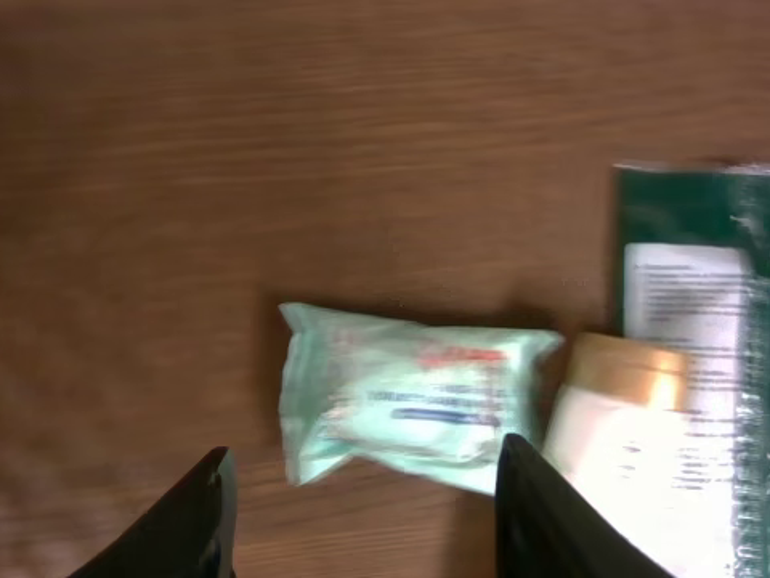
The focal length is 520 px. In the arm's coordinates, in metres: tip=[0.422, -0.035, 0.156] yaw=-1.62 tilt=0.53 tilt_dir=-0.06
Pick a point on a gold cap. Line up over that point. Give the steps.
Gold cap: at (621, 368)
Going straight down, the gripper lands at: (350, 391)
Gap right in the image: about 0.116 m
Gap up in the image: about 0.012 m
Image right, in the arm's axes = (cos(yaw), sin(yaw)) = (cos(-1.62), sin(-1.62)) = (-0.049, -0.999)
Image up, in the arm's axes = (-sin(yaw), cos(yaw)) = (0.999, -0.049)
Move = gap right * image right + gap up * image up = 0.116 * (-0.049, -0.999) + 0.012 * (0.999, -0.049) = (0.006, -0.116) m
Goal = tip + move = (0.422, -0.035) + (0.006, -0.116) = (0.428, -0.151) m
Distance to move = sqrt(0.006^2 + (-0.116)^2) = 0.116 m
Lined up before the move (within 0.02 m)? 0.116 >= 0.02, so no
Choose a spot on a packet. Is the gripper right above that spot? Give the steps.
Packet: at (408, 394)
Going straight down, the gripper lands at: (350, 391)
Gap right in the image: about 0.026 m
Gap up in the image: about -0.001 m
Image right, in the arm's axes = (cos(yaw), sin(yaw)) = (cos(-1.62), sin(-1.62)) = (-0.049, -0.999)
Image up, in the arm's axes = (-sin(yaw), cos(yaw)) = (0.999, -0.049)
Move = gap right * image right + gap up * image up = 0.026 * (-0.049, -0.999) + (-0.001) * (0.999, -0.049) = (-0.002, -0.026) m
Goal = tip + move = (0.422, -0.035) + (-0.002, -0.026) = (0.420, -0.061) m
Distance to move = sqrt((-0.002)^2 + (-0.026)^2) = 0.026 m
Lined up (within 0.02 m)? 0.026 >= 0.02, so no
